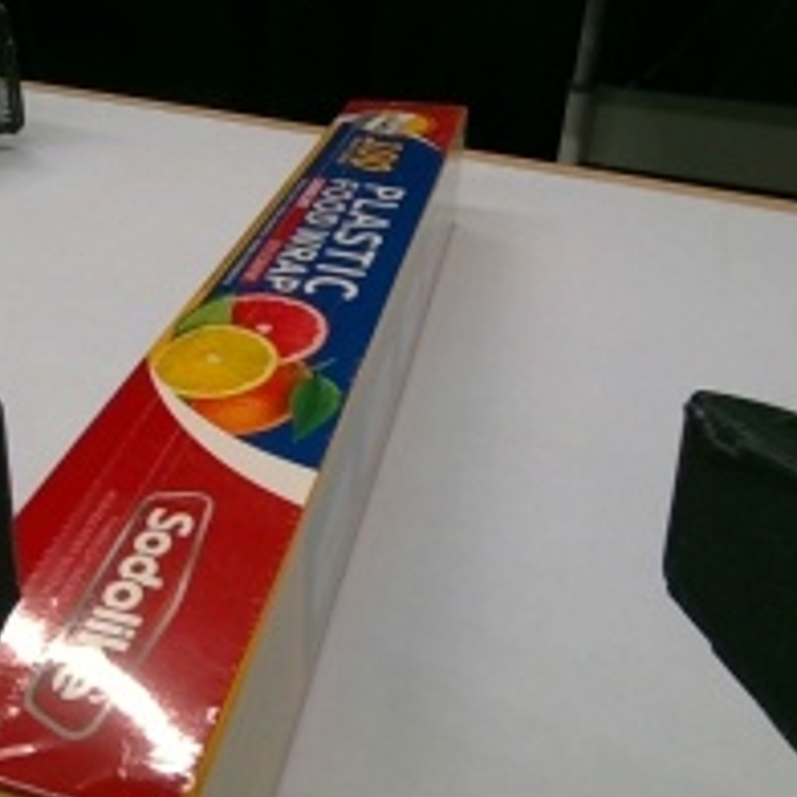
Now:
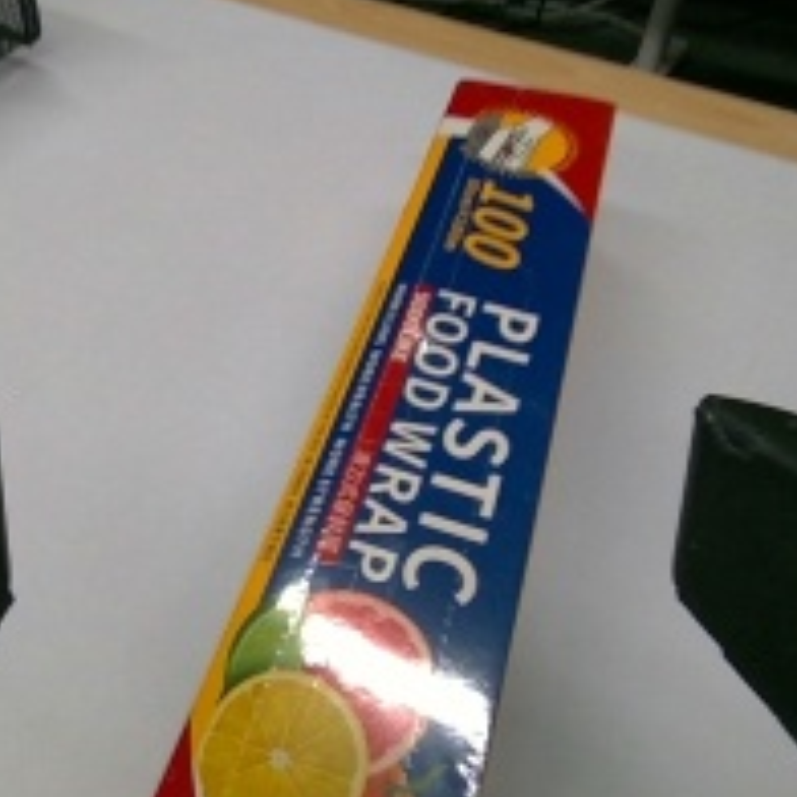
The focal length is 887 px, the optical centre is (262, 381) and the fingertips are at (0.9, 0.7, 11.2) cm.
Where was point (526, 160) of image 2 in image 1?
[398, 129]
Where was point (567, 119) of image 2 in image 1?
[427, 113]
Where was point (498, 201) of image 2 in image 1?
[376, 145]
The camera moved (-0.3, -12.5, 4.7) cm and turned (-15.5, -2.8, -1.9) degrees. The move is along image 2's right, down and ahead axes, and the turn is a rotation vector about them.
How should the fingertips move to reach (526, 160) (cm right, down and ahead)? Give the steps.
Same point in image 1: (398, 129)
Lens distortion: small
Corrected for the turn = (398, 129) rotated by (15.5, 2.8, 1.9) degrees = (477, -157)
Parallax in y = -157 − 160 = -317 px
Pixels from centre = -157 − 381 = -538 px
Depth = (focal length × move down − pixels from centre × move ahead) ÷ parallax = (887 × (-12.5) − (-538) × 4.7) ÷ (-317) = (-11087.5 − (-2528.6)) ÷ (-317) = -8558.9 ÷ (-317) = 27.0 cm
Right of the camera = (x − centre x) × depth ÷ focal length = (526 − 262) × 27.0 ÷ 887 = 8.0 cm
Down from the camera = (y − centre y) × depth ÷ focal length = (160 − 381) × 27.0 ÷ 887 = -6.7 cm
Offset = (right, down, depth) − fingertips = (8.0, -6.7, 27.0) − (0.9, 0.7, 11.2) = (7.1, -7.4, 15.8) cm
Is that point where the fingertips would close? no
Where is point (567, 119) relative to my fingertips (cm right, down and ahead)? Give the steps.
Same point in image 1: (427, 113)
Lens distortion: small
Corrected for the turn = (427, 113) rotated by (15.5, 2.8, 1.9) degrees = (512, -178)
Parallax in y = -178 − 119 = -297 px
Pixels from centre = -178 − 381 = -559 px
Depth = (focal length × move down − pixels from centre × move ahead) ÷ parallax = (887 × (-12.5) − (-559) × 4.7) ÷ (-297) = (-11087.5 − (-2627.3)) ÷ (-297) = -8460.2 ÷ (-297) = 28.5 cm
Right of the camera = (x − centre x) × depth ÷ focal length = (567 − 262) × 28.5 ÷ 887 = 9.8 cm
Down from the camera = (y − centre y) × depth ÷ focal length = (119 − 381) × 28.5 ÷ 887 = -8.4 cm
Offset = (right, down, depth) − fingertips = (9.8, -8.4, 28.5) − (0.9, 0.7, 11.2) = (8.9, -9.1, 17.3) cm
Is that point where the fingertips would close? no
